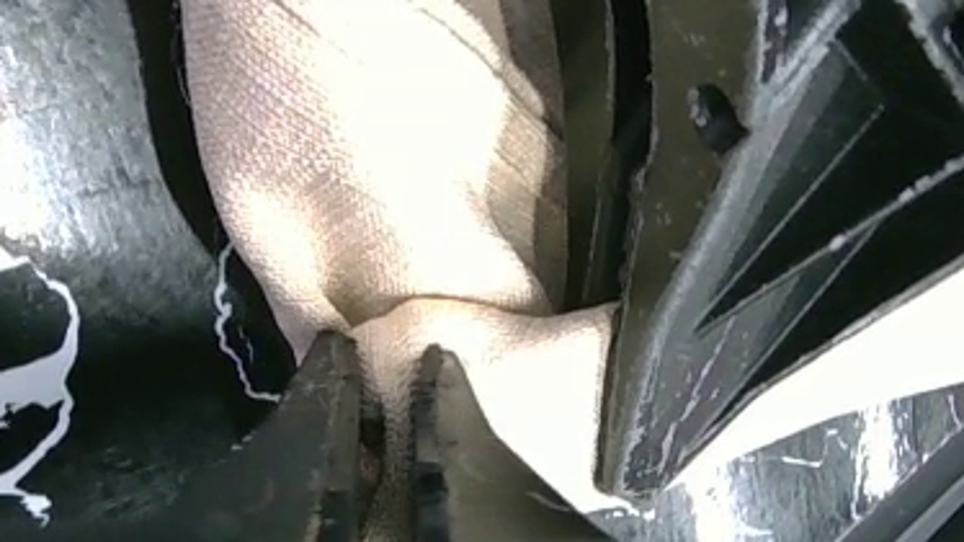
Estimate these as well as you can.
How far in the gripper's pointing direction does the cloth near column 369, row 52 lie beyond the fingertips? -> 2.3 centimetres.
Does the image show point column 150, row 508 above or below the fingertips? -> Below.
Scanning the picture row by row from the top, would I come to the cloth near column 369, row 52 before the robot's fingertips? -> Yes.
